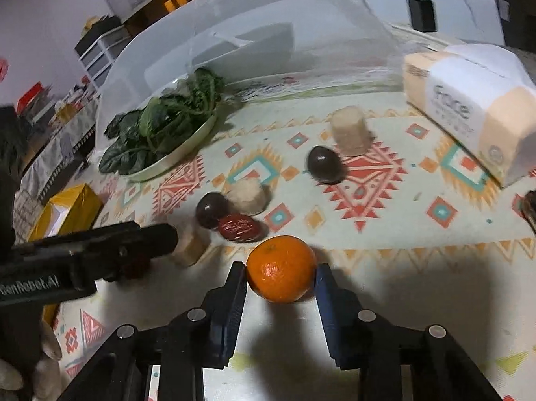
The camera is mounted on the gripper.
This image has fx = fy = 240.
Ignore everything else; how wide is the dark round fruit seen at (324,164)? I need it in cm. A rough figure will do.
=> 2 cm
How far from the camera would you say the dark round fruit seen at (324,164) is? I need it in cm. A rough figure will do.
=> 16 cm
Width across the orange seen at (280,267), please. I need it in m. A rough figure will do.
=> 0.03 m
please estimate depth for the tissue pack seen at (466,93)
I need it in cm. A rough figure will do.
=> 12 cm
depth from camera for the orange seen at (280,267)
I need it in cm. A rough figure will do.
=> 11 cm
